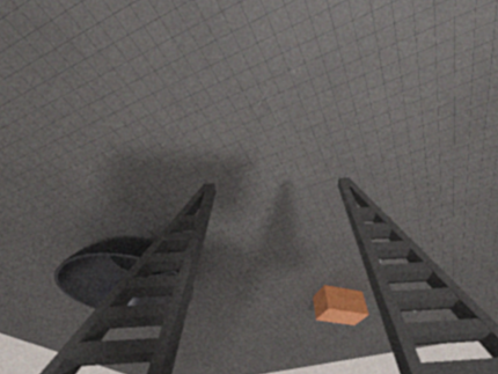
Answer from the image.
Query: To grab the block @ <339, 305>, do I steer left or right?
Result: right
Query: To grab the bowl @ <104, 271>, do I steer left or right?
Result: left
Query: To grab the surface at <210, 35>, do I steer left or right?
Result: left
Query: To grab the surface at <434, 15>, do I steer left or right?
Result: right
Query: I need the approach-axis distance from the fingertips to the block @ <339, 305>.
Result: ~56mm
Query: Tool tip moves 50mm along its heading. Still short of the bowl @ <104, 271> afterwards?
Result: yes
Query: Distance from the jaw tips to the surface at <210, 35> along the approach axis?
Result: ~81mm
